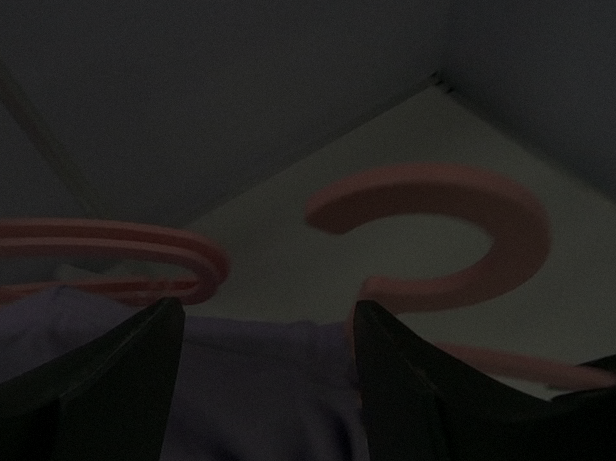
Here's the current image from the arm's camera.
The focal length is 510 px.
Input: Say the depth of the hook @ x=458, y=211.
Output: Approx. 6.0 in
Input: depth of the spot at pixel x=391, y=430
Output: Approx. 3.8 in
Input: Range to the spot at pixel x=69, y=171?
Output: Approx. 18.6 in
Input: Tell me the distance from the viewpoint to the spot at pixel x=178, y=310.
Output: Approx. 5.7 in
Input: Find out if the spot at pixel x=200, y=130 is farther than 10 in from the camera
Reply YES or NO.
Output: YES
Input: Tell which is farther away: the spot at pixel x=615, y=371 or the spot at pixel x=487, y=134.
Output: The spot at pixel x=487, y=134
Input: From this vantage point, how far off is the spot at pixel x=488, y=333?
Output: Approx. 26.7 in
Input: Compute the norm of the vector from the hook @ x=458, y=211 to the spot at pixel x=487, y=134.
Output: Approx. 31.9 in
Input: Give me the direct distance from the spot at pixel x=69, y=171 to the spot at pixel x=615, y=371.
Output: Approx. 18.1 in
